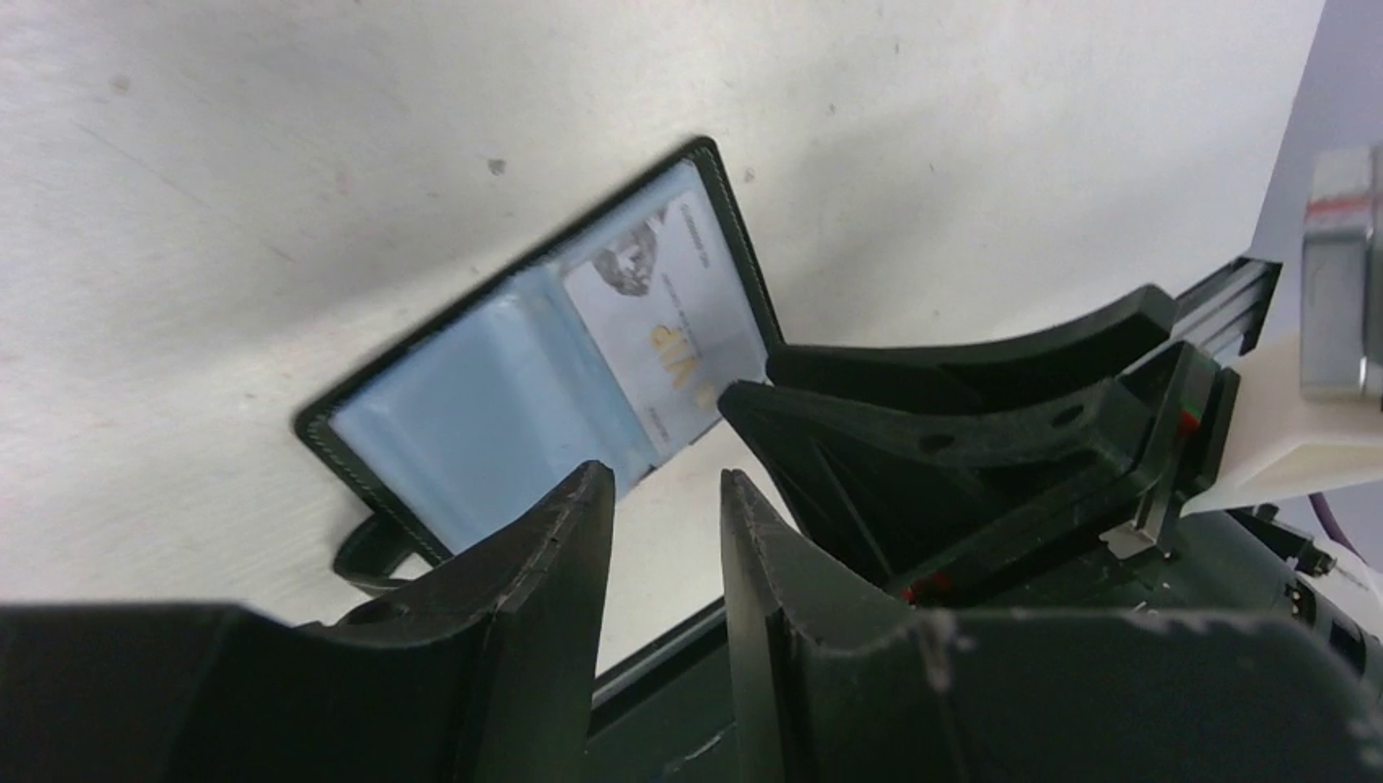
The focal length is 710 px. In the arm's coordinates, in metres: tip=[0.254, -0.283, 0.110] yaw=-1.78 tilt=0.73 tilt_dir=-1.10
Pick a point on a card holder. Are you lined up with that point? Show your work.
Card holder: at (573, 366)
Spot straight below the gripper: (501, 347)
Gap right in the picture ≈ 0.023 m
Gap up in the picture ≈ -0.011 m
Picture right, in the arm's axes = (cos(yaw), sin(yaw)) = (cos(-1.78), sin(-1.78)) = (-0.208, -0.978)
Picture up, in the arm's axes = (-sin(yaw), cos(yaw)) = (0.978, -0.208)
Move = gap right * picture right + gap up * picture up = 0.023 * (-0.208, -0.978) + (-0.011) * (0.978, -0.208) = (-0.016, -0.020) m
New position = tip + move = (0.254, -0.283) + (-0.016, -0.020) = (0.238, -0.303) m
Length of the move = sqrt((-0.016)^2 + (-0.020)^2) = 0.026 m
Lined up (within 0.02 m)? 0.026 >= 0.02, so no
